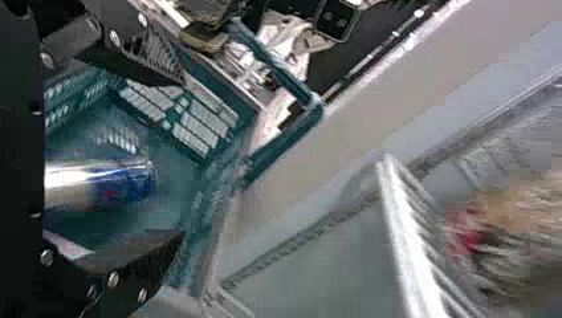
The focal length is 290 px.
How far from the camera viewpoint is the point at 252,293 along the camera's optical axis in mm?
375

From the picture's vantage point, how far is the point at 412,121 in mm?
243

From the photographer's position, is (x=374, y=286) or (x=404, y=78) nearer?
(x=404, y=78)

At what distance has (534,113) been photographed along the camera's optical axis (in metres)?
0.22

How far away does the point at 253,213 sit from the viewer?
322 millimetres

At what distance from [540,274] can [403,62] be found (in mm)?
162

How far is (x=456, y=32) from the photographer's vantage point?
0.687ft

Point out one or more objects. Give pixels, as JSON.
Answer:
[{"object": "silver-and-blue can", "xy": [106, 182]}]

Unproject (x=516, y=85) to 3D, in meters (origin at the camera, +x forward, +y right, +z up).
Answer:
(0.216, 0.175, 0.055)

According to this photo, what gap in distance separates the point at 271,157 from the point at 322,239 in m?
0.11

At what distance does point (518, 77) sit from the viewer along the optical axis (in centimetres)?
21.4

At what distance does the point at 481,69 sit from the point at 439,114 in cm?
4.3

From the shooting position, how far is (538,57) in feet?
0.68

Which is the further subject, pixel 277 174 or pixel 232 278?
pixel 232 278

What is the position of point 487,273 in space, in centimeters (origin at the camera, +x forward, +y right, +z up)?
(16.3, 11.5, -6.6)

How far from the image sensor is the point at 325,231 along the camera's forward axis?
12.16 inches

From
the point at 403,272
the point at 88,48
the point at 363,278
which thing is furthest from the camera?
the point at 363,278

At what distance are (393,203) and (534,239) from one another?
0.07 metres
